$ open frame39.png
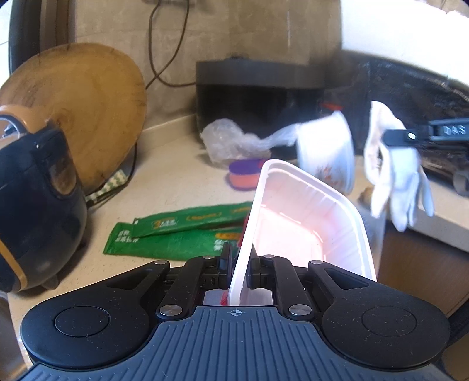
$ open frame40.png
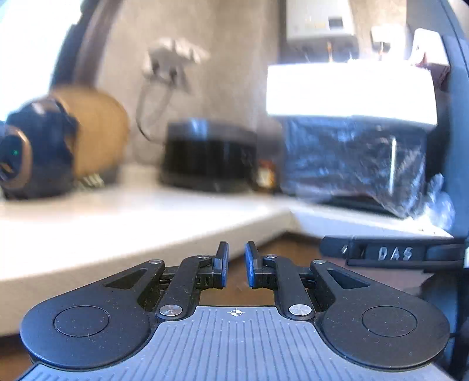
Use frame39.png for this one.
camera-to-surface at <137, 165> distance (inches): 19.7
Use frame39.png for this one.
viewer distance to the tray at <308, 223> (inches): 8.8
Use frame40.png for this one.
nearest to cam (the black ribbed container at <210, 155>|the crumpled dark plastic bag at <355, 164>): crumpled dark plastic bag
